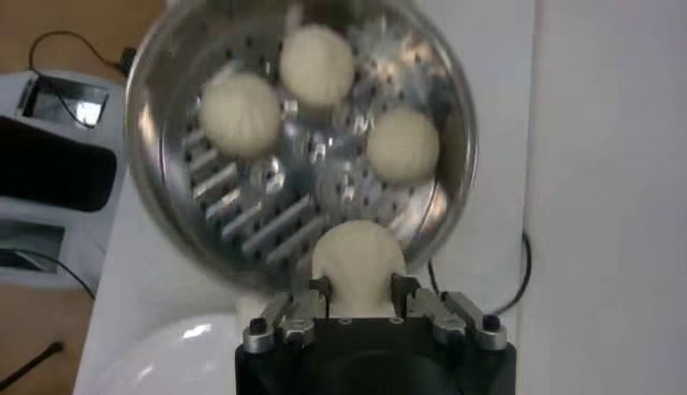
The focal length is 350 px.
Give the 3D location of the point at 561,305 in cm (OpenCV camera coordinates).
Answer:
(32.9, 15.5, 53.6)

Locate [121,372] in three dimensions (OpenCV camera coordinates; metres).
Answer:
(-0.268, 0.202, 0.418)

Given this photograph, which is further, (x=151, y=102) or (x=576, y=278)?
(x=576, y=278)

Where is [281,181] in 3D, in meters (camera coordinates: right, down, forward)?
(-0.065, -0.022, 0.355)

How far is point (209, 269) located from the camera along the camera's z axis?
26.9 cm

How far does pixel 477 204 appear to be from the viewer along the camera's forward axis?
0.545 meters

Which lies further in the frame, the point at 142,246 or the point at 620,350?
the point at 620,350

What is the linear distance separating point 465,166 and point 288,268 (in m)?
0.193

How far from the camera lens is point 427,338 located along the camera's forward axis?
14.9 centimetres

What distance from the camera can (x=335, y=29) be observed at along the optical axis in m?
0.373

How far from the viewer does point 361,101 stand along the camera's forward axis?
1.240ft

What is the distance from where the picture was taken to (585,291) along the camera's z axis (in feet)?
1.797

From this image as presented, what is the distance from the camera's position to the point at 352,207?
1.203 ft

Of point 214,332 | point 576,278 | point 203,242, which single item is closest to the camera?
point 203,242

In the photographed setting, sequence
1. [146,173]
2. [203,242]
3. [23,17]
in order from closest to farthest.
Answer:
[146,173], [203,242], [23,17]

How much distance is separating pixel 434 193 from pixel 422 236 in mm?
49

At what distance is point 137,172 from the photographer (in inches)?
10.45

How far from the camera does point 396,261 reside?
237mm

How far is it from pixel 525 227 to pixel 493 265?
83mm

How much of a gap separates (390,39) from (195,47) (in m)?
0.192

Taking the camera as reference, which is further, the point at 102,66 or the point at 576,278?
the point at 102,66

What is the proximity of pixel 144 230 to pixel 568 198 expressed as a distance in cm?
63.4

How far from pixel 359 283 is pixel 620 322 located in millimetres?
554
